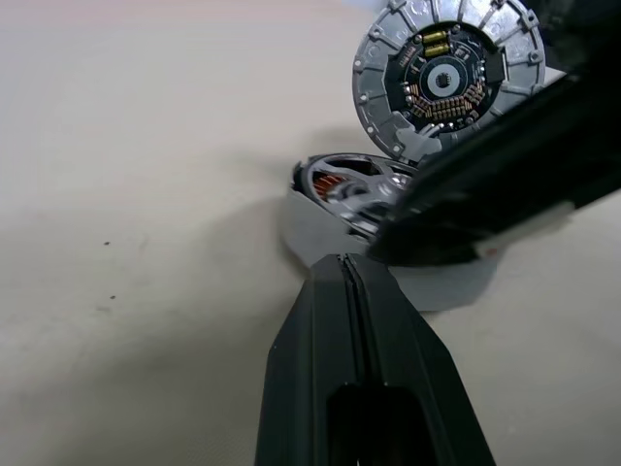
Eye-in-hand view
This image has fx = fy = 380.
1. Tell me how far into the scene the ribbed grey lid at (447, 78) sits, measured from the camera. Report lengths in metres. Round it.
0.16
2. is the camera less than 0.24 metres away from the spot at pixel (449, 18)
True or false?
True
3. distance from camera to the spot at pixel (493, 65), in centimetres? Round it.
16
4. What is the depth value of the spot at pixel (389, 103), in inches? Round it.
7
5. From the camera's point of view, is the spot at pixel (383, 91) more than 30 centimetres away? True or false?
False
